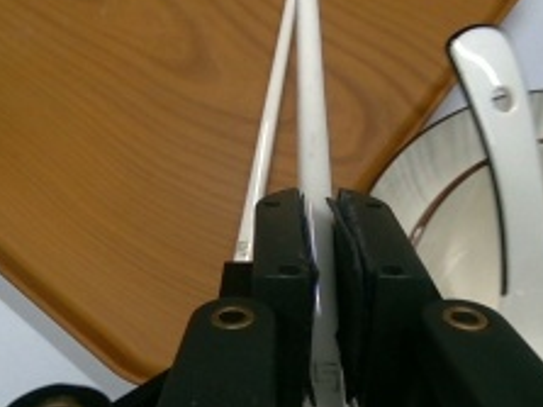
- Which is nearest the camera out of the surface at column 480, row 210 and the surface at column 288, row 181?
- the surface at column 480, row 210
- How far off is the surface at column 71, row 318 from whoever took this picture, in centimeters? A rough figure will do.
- 19 cm
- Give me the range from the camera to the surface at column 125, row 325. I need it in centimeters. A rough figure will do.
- 19 cm
